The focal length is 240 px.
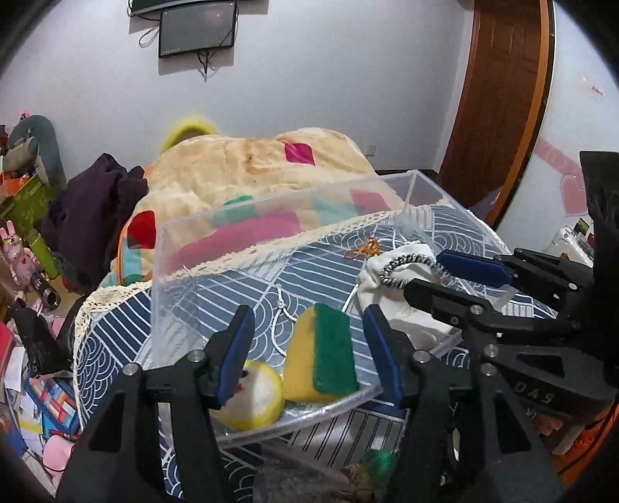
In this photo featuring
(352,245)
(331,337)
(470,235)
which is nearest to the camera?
(331,337)

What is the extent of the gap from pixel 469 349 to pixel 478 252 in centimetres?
13.7

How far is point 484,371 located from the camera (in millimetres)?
60

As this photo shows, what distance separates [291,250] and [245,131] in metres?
1.304

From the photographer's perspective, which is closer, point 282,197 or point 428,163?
point 282,197

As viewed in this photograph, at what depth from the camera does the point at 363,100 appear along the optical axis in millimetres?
1387

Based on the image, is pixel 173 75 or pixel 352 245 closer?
pixel 352 245

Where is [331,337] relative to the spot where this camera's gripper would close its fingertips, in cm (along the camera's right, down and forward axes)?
(1.4, 2.0, 1.2)

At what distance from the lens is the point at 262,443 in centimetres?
12.3

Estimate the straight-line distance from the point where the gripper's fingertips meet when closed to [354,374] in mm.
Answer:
52

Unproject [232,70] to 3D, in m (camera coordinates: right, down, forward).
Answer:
(-0.424, -0.989, 0.977)

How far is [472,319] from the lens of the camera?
3.43 inches

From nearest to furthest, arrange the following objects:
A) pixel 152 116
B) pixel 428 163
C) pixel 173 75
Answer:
pixel 173 75, pixel 152 116, pixel 428 163

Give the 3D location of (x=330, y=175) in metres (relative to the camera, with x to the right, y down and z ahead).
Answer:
(0.053, -0.194, 0.597)

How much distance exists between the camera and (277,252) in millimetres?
243

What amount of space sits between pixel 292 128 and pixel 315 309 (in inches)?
57.99

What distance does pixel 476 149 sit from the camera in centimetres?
154.8

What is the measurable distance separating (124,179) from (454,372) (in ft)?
2.182

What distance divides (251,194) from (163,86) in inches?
41.88

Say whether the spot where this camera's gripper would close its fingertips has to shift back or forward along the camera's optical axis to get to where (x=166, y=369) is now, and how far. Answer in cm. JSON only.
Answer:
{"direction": "back", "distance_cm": 6.0}

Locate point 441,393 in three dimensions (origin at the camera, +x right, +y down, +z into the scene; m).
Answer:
(0.042, 0.046, 0.057)

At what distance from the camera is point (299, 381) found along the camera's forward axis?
0.122m

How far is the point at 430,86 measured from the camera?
143.5cm

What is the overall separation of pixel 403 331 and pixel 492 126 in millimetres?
2121

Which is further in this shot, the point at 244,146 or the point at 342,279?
the point at 244,146

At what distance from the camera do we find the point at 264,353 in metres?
0.169

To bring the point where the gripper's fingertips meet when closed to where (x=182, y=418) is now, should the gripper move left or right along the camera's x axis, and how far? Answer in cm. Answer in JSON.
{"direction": "left", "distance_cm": 3.6}
